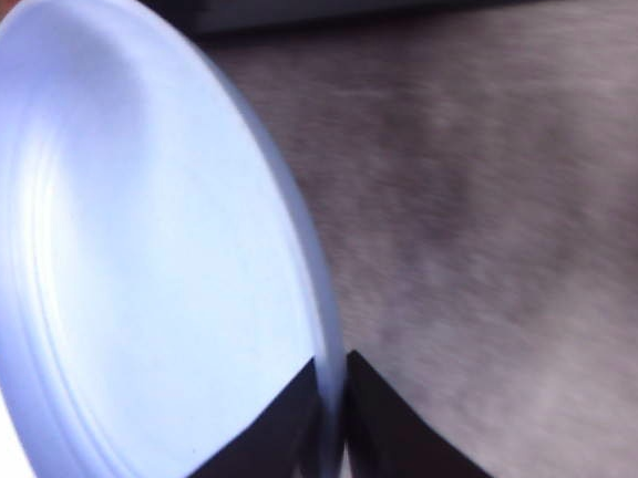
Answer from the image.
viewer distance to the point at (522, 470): 6.3 in
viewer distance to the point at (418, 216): 7.1 in
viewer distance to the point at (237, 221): 5.5 in
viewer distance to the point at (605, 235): 5.7 in
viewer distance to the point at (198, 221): 6.0 in
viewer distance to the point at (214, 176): 5.6 in
